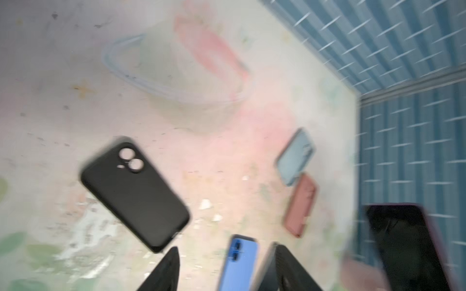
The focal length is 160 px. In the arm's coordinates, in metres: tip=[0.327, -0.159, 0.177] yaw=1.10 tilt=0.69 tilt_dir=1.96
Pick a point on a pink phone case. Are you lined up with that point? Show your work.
Pink phone case: at (303, 198)
Where the gripper would land if lowered vertically: (168, 197)
Offset right in the image: about 0.349 m
Offset up in the image: about -0.038 m
Image right, in the arm's axes = (cos(yaw), sin(yaw)) = (cos(1.10), sin(1.10)) = (0.454, 0.891)
Image up, in the arm's axes = (-sin(yaw), cos(yaw)) = (-0.891, 0.454)
Move = offset right * image right + offset up * image up = 0.349 * (0.454, 0.891) + (-0.038) * (-0.891, 0.454) = (0.192, 0.294) m
Target = tip + move = (0.327, -0.159) + (0.192, 0.294) = (0.519, 0.135) m
Distance to move = sqrt(0.192^2 + 0.294^2) = 0.351 m
Lined up (within 0.02 m)? 0.351 >= 0.02, so no
